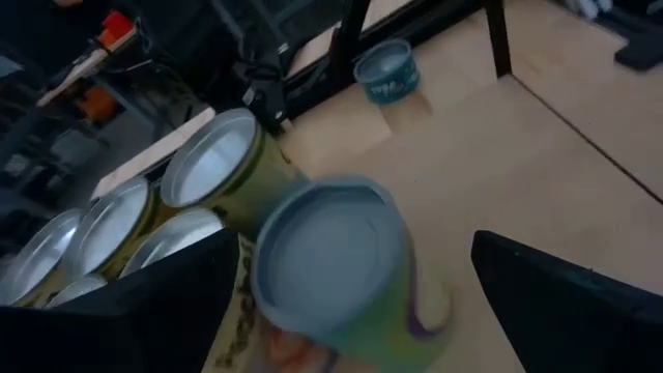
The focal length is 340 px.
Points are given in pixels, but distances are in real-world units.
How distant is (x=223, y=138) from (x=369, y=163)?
11.6 cm

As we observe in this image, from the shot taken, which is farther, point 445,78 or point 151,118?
point 151,118

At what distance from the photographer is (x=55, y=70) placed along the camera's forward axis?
3.025 metres

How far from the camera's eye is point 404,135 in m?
0.259

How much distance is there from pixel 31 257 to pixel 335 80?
1.089 ft

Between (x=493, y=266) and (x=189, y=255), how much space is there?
0.083 meters

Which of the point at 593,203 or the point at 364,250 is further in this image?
the point at 593,203

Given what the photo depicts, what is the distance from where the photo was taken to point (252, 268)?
13.4 cm

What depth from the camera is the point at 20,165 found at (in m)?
3.206

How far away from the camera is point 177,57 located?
1.146 ft

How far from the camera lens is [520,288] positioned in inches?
3.38

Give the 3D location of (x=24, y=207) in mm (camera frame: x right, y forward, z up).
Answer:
(-2729, 2928, -159)

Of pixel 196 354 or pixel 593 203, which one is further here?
pixel 593 203

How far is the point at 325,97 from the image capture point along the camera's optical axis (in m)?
0.423

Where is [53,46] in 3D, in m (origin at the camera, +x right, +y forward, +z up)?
(-2.493, 2.953, 1.278)

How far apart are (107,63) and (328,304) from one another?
351.4 centimetres

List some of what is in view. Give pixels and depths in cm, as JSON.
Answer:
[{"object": "short teal tin", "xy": [385, 70], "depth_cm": 35.4}]

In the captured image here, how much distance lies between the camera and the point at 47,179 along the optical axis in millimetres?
3675
